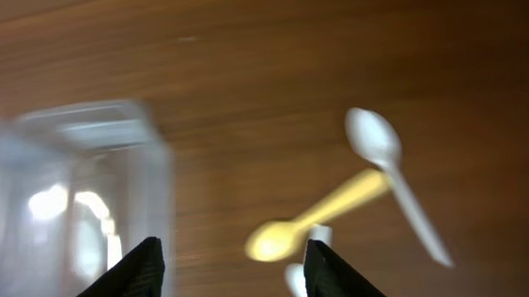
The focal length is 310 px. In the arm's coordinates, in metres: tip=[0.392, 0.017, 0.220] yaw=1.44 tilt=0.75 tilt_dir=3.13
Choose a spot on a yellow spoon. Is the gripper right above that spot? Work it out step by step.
Yellow spoon: at (274, 241)
Spot straight below the gripper: (258, 245)
Gap right in the picture: about 0.018 m
Gap up in the picture: about 0.004 m
Picture right, in the arm's axes = (cos(yaw), sin(yaw)) = (cos(1.44), sin(1.44)) = (0.130, 0.991)
Picture up, in the arm's axes = (-sin(yaw), cos(yaw)) = (-0.991, 0.130)
Move = gap right * picture right + gap up * picture up = 0.018 * (0.130, 0.991) + 0.004 * (-0.991, 0.130) = (-0.002, 0.018) m
Target = tip + move = (0.392, 0.017) + (-0.002, 0.018) = (0.390, 0.035) m
Length of the move = sqrt((-0.002)^2 + 0.018^2) = 0.018 m
Lined up (within 0.02 m)? 0.018 < 0.02, so yes
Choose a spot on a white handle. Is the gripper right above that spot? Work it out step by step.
White handle: at (418, 220)
Spot straight below the gripper: (258, 245)
Gap right in the picture: about 0.160 m
Gap up in the picture: about 0.024 m
Picture right, in the arm's axes = (cos(yaw), sin(yaw)) = (cos(1.44), sin(1.44)) = (0.130, 0.991)
Picture up, in the arm's axes = (-sin(yaw), cos(yaw)) = (-0.991, 0.130)
Move = gap right * picture right + gap up * picture up = 0.160 * (0.130, 0.991) + 0.024 * (-0.991, 0.130) = (-0.003, 0.162) m
Target = tip + move = (0.392, 0.017) + (-0.003, 0.162) = (0.389, 0.179) m
Length of the move = sqrt((-0.003)^2 + 0.162^2) = 0.162 m
Lined up (within 0.02 m)? 0.162 >= 0.02, so no
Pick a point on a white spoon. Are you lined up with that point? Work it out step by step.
White spoon: at (370, 132)
Spot straight below the gripper: (258, 245)
Gap right in the picture: about 0.121 m
Gap up in the picture: about 0.114 m
Picture right, in the arm's axes = (cos(yaw), sin(yaw)) = (cos(1.44), sin(1.44)) = (0.130, 0.991)
Picture up, in the arm's axes = (-sin(yaw), cos(yaw)) = (-0.991, 0.130)
Move = gap right * picture right + gap up * picture up = 0.121 * (0.130, 0.991) + 0.114 * (-0.991, 0.130) = (-0.097, 0.135) m
Target = tip + move = (0.392, 0.017) + (-0.097, 0.135) = (0.295, 0.152) m
Length of the move = sqrt((-0.097)^2 + 0.135^2) = 0.166 m
Lined up (within 0.02 m)? 0.166 >= 0.02, so no
